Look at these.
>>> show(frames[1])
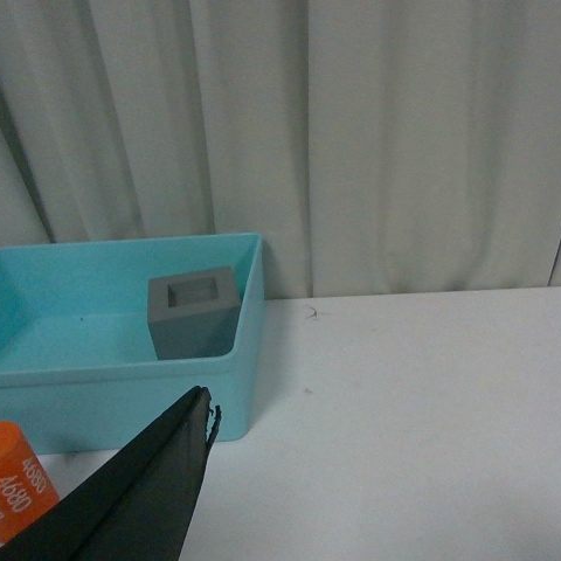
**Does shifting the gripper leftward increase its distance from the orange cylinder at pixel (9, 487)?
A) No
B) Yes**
A) No

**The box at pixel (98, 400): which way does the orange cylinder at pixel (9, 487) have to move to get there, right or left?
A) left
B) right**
B) right

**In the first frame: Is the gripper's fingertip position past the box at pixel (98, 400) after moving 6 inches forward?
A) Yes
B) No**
B) No

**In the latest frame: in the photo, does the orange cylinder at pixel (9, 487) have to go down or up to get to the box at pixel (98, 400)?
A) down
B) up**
B) up

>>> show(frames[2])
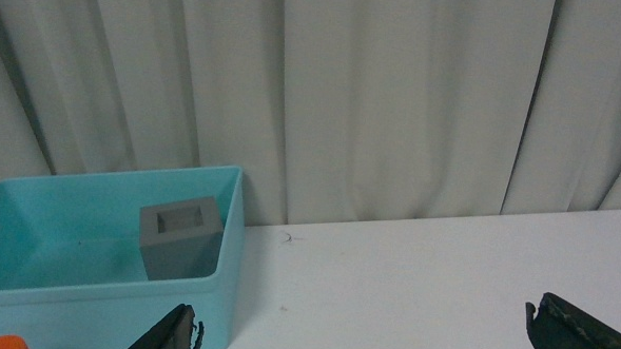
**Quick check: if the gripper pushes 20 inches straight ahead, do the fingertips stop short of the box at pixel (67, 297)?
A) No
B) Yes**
A) No

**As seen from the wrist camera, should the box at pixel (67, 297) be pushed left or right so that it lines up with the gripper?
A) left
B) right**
B) right

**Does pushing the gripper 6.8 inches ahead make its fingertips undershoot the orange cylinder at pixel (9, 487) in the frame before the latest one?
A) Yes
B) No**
B) No

